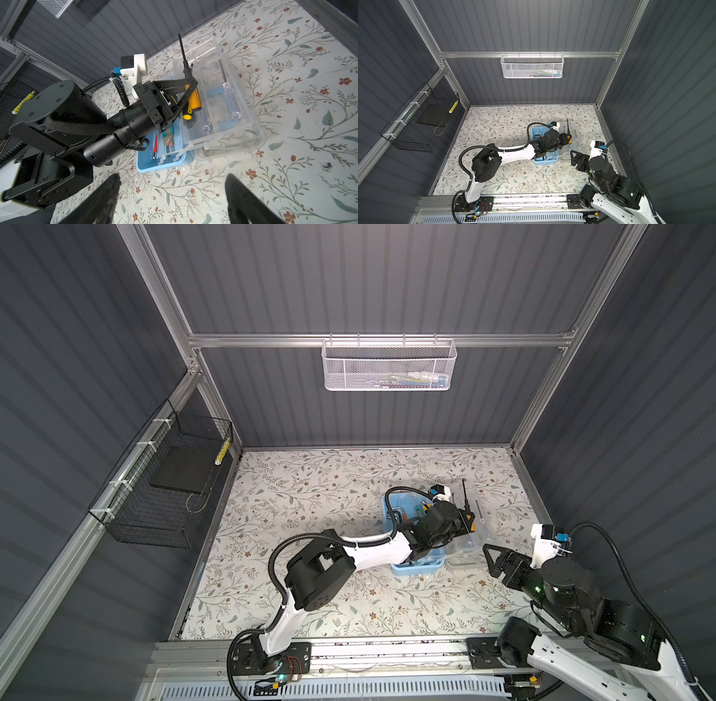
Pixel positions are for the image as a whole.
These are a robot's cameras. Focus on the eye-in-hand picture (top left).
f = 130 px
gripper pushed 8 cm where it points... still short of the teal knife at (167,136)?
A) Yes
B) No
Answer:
A
